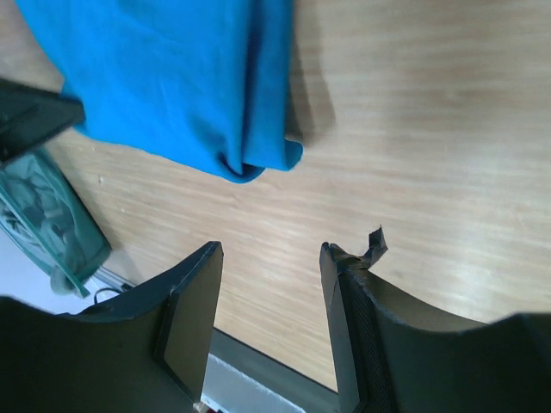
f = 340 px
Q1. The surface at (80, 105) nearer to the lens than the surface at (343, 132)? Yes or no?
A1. No

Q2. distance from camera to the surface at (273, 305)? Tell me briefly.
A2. The surface at (273, 305) sits about 36.6 cm away.

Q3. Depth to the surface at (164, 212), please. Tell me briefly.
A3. 38.0 cm from the camera.

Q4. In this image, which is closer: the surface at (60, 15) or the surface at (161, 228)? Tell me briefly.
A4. Should be the surface at (60, 15).

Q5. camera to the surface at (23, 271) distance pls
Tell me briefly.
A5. About 73.1 cm from the camera.

